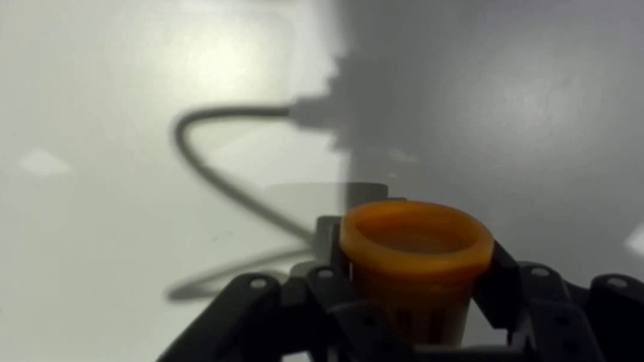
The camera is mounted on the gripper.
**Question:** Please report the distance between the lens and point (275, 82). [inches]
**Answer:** Around 7.6 in.

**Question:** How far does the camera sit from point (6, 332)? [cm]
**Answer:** Approximately 22.2 cm.

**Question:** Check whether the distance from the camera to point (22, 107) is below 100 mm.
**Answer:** nope

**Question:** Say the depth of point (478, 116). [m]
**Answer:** That's 0.197 m.

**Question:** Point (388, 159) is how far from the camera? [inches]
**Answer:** It's about 7.9 in away.

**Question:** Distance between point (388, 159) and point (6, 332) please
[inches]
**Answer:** Roughly 8.3 in in a straight line.

